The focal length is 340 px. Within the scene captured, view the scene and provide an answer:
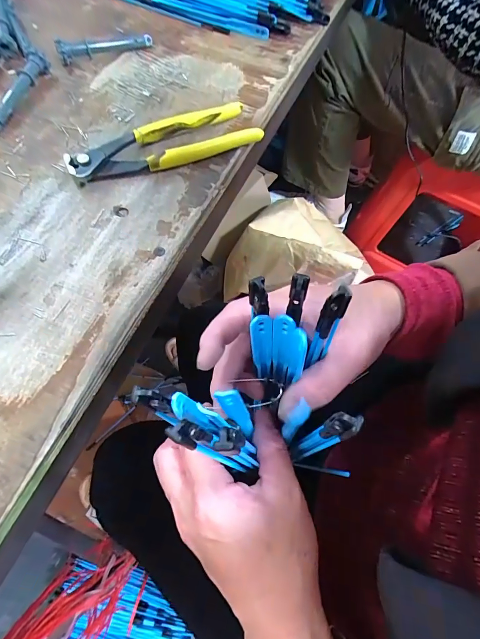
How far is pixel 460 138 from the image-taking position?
0.61 metres

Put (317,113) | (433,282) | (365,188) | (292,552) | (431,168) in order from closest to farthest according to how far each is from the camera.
(292,552), (433,282), (317,113), (431,168), (365,188)

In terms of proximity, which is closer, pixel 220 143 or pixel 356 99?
pixel 220 143

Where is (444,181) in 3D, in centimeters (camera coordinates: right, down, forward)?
(47.5, -32.0, 79.4)

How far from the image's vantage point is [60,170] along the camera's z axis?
29.0 cm

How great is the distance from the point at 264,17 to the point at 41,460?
18.93 inches

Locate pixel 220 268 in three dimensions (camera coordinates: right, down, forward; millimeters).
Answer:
(-49, -133, 885)

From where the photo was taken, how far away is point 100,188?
28.4 centimetres

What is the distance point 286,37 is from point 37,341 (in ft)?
1.42

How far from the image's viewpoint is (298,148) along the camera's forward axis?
33.01 inches

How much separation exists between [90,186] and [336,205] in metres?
0.80

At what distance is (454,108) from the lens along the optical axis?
596mm

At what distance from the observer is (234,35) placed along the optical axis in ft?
1.31

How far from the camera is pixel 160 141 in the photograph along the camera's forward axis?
0.31 meters

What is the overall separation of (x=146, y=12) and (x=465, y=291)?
477 millimetres

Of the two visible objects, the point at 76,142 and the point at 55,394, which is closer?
the point at 55,394

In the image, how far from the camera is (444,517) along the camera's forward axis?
0.17m

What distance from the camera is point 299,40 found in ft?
1.31

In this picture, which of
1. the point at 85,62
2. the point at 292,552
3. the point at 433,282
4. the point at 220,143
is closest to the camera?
the point at 292,552

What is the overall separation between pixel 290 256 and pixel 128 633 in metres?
0.83

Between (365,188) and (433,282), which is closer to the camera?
(433,282)

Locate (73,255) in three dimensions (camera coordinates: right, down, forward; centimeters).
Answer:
(-12.4, -4.8, 25.5)

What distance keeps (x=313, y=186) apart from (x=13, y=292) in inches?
31.81
